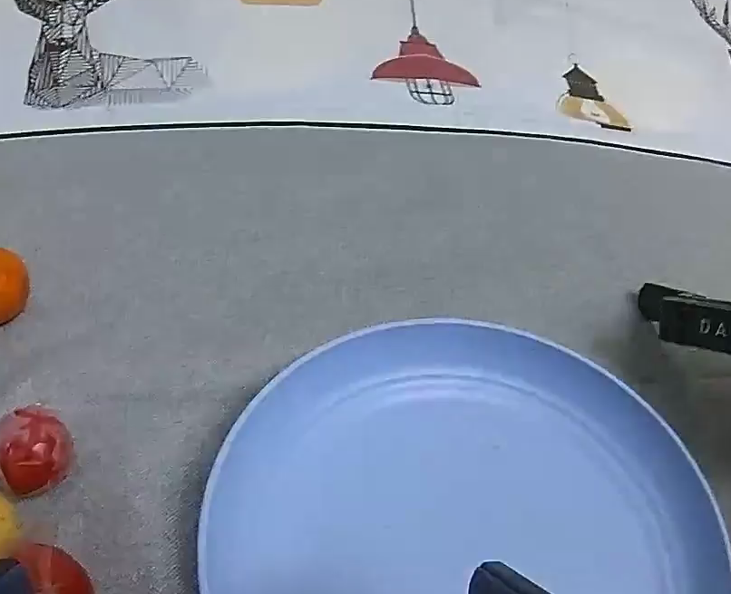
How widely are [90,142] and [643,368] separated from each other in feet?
1.086

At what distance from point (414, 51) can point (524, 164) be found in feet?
0.417

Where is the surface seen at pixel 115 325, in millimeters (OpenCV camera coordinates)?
(-108, 11, 281)

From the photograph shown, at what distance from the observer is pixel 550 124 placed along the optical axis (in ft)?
1.553

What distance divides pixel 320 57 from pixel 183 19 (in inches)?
3.97

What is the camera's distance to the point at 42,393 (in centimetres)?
24.9

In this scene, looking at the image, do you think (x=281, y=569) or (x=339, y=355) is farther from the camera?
(x=339, y=355)

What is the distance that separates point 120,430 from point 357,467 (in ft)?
0.304

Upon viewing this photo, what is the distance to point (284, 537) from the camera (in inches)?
8.69

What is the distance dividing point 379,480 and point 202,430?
0.232 ft

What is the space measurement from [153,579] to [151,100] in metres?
0.312

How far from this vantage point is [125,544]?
0.212 meters

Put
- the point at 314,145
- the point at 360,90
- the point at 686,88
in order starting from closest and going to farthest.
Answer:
the point at 314,145 < the point at 360,90 < the point at 686,88

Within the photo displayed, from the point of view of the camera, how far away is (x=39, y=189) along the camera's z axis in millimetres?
338

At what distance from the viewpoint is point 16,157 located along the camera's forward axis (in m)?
0.355

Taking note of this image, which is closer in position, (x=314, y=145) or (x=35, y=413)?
(x=35, y=413)

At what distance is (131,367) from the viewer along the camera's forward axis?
0.266 m

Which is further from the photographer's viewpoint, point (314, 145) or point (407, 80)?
point (407, 80)

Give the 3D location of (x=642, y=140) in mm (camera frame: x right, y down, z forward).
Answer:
(218, -127, 490)

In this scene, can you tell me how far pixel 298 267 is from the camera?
0.325 meters

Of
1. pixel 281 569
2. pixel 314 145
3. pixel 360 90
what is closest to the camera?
pixel 281 569

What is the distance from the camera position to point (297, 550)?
0.720 feet

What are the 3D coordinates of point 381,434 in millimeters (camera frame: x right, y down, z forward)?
(7, 53, 259)
